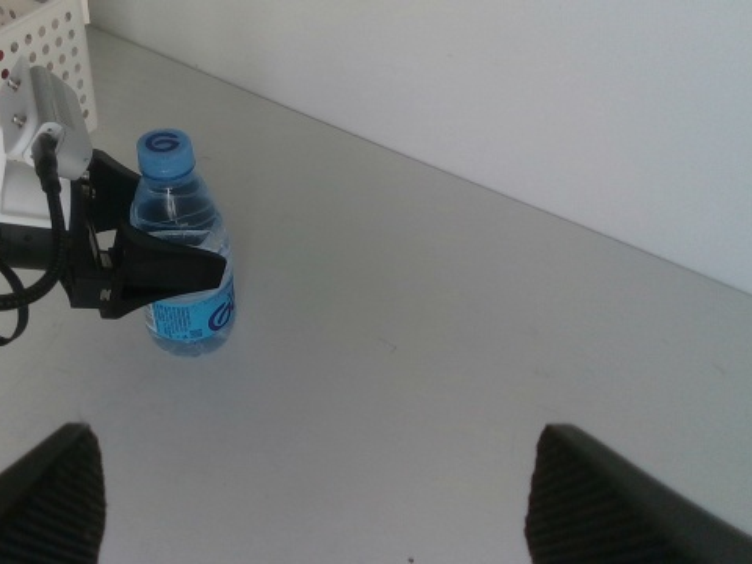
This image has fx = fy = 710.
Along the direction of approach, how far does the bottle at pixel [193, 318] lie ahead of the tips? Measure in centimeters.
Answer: 34.7cm.
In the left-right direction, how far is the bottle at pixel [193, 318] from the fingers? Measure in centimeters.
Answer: Left 7.0cm.
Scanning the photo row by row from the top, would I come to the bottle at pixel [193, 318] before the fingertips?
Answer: Yes.
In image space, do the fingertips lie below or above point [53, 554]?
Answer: Above.
